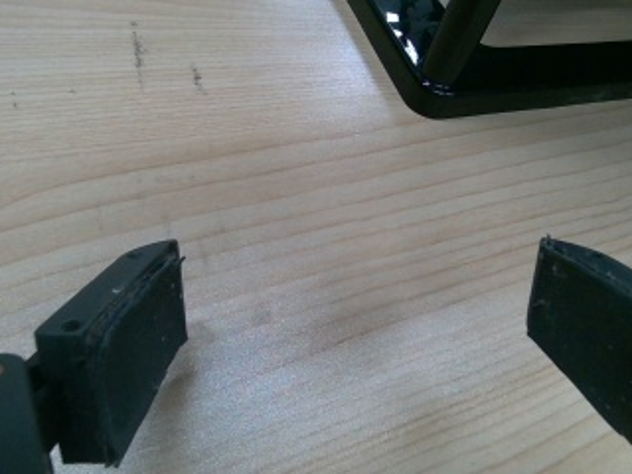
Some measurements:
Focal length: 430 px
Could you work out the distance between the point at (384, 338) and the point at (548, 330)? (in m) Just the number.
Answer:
0.052
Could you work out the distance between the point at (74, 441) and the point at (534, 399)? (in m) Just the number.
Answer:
0.123
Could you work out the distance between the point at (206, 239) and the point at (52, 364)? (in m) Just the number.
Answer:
0.078
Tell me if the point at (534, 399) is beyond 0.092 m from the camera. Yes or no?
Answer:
yes
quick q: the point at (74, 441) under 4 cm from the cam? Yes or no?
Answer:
no
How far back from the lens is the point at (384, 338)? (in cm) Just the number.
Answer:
13.1
